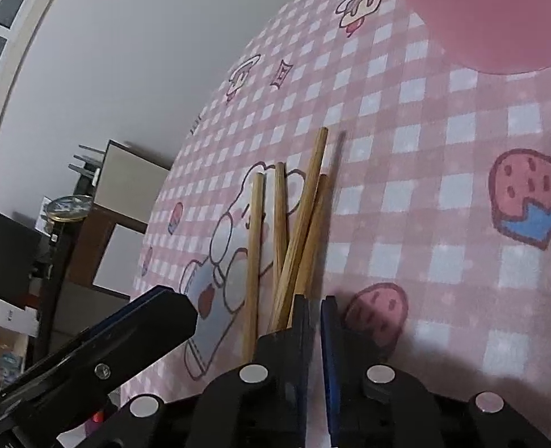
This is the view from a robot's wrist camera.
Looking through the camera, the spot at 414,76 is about 13.2 centimetres away.
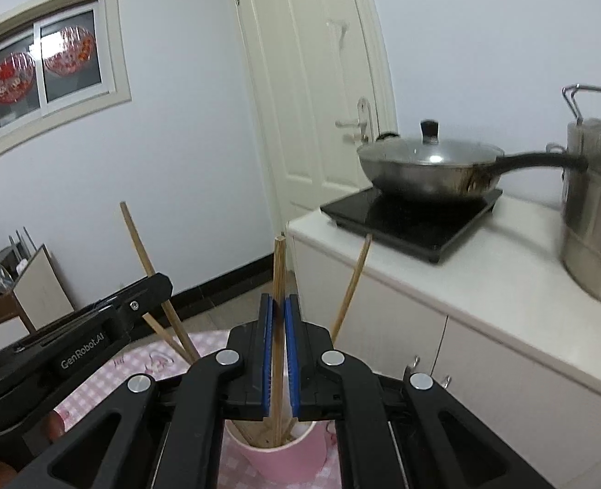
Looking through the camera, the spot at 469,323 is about 30.5 centimetres away.
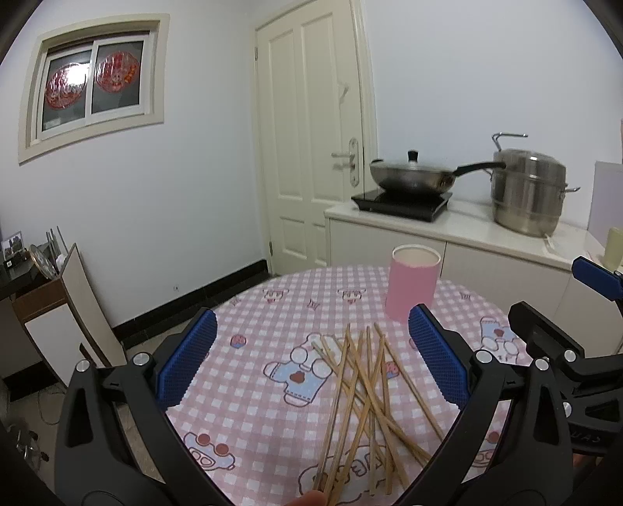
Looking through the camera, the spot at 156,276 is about 131.4 centimetres away.
